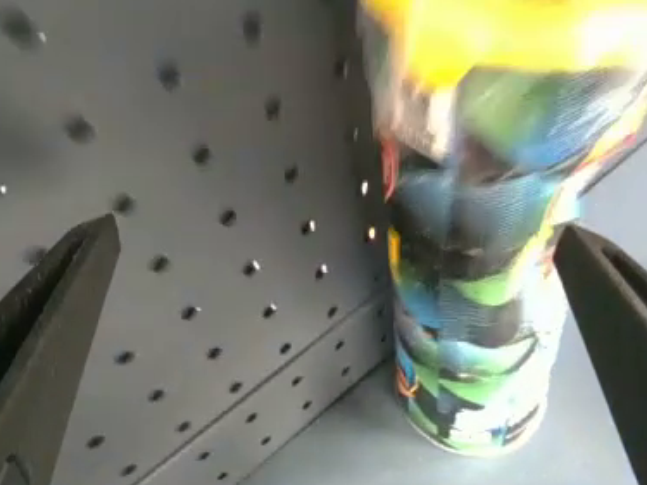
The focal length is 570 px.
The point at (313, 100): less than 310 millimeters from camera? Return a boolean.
true

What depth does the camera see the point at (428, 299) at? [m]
~0.170 meters

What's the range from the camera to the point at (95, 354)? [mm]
~164 millimeters

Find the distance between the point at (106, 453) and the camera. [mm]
~188 millimeters

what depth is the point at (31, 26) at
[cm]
~11.0 centimeters

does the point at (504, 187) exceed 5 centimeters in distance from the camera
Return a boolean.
true

